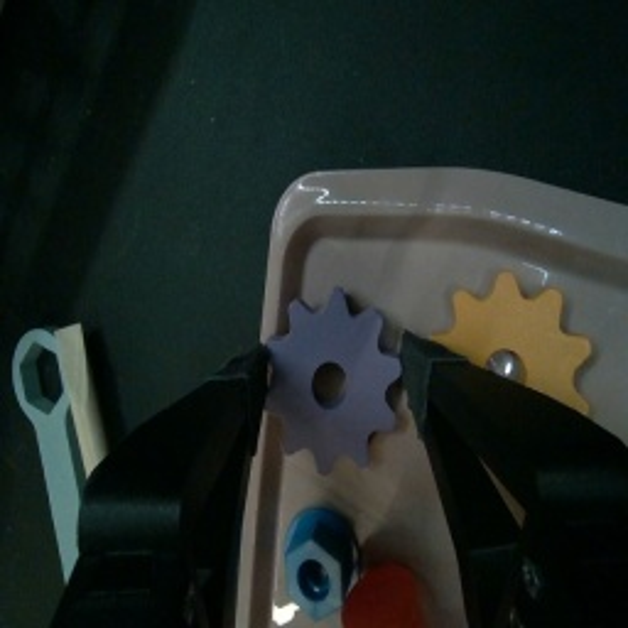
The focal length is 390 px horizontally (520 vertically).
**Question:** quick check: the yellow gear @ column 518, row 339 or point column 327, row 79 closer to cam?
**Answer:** yellow gear @ column 518, row 339

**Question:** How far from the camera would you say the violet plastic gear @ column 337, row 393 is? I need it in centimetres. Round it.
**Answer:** 15

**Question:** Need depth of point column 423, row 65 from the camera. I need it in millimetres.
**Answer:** 144

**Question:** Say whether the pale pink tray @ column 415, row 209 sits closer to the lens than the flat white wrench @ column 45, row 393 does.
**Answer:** Yes.

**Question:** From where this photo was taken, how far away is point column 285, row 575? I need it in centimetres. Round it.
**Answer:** 16

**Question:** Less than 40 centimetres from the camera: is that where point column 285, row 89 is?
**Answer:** Yes.

